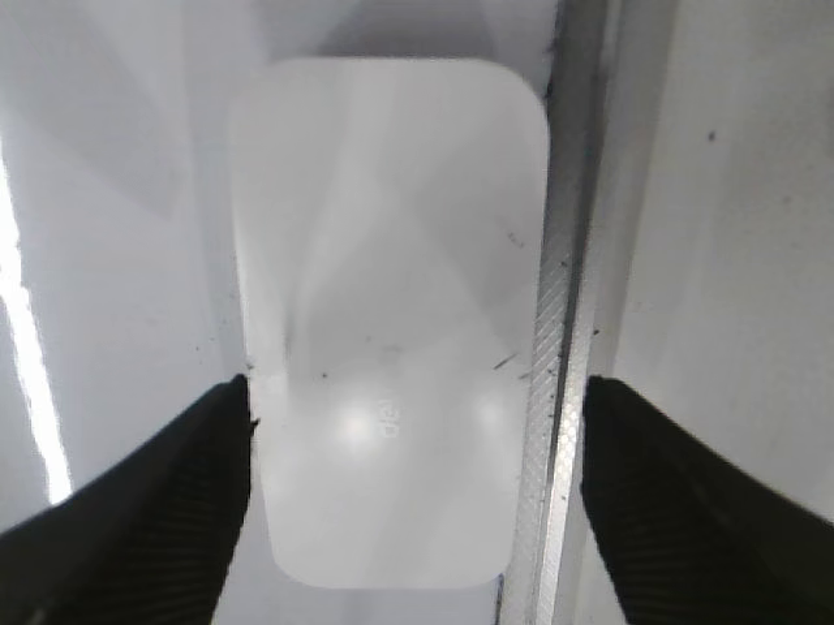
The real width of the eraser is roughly 5.9 centimeters.
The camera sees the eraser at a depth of 13.3 centimeters.
